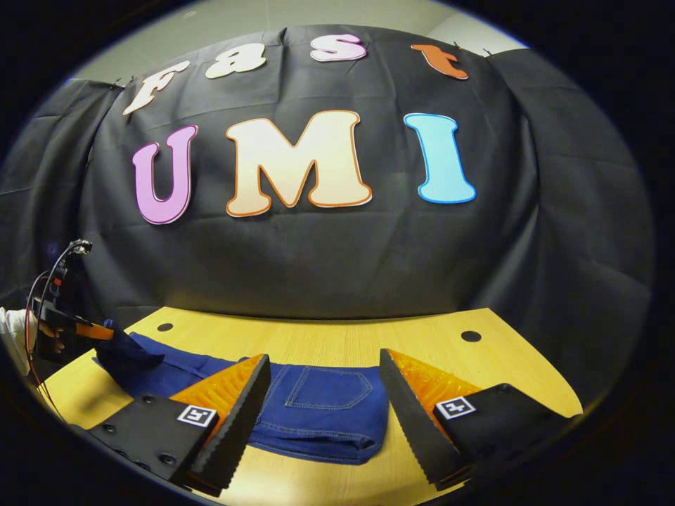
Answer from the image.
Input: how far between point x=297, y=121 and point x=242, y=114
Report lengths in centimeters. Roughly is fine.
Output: That's roughly 18cm.
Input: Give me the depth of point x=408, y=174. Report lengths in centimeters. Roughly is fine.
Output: That's 54cm.
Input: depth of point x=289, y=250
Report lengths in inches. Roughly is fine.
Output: 23in, roughly.
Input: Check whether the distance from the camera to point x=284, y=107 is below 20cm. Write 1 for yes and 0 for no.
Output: 0
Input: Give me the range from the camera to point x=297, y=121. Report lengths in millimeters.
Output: It's roughly 523mm from the lens.
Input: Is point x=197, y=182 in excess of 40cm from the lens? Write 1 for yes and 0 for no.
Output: 1
